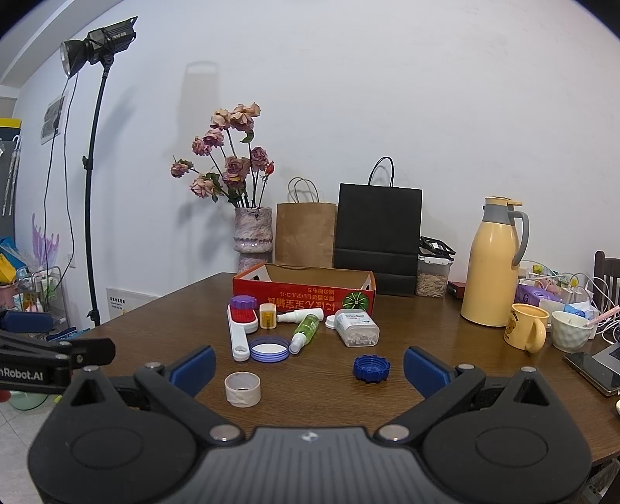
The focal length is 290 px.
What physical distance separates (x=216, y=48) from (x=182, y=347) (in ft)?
3.915

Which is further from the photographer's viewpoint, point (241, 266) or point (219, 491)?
point (241, 266)

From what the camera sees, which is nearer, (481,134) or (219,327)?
(219,327)

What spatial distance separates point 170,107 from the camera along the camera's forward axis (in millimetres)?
975

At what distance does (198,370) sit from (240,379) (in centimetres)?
26.0

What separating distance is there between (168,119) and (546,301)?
1471 mm

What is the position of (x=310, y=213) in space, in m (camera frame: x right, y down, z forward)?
(-0.001, -0.212, 0.900)

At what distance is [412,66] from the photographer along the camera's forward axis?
76.3 cm

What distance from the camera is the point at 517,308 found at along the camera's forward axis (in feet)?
1.660

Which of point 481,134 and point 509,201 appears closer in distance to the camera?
point 509,201

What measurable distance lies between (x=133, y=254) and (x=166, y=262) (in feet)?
0.712

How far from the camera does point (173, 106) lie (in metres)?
0.972

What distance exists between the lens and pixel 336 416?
0.311m

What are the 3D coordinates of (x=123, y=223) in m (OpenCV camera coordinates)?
(-0.898, -0.272, 1.144)

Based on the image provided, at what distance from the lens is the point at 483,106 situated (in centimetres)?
73.9

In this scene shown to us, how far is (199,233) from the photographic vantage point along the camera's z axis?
41.89 inches

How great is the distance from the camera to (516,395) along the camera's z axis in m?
0.063

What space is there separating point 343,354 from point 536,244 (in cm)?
87.3

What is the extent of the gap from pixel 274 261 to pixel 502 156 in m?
0.908

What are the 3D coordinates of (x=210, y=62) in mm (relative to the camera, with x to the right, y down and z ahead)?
(-424, -913, 898)

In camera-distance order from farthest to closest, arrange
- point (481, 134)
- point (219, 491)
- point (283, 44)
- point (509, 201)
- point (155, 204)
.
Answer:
point (155, 204) → point (283, 44) → point (481, 134) → point (509, 201) → point (219, 491)

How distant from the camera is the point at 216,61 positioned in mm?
892

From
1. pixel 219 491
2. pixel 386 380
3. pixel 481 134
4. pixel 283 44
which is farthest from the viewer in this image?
pixel 283 44
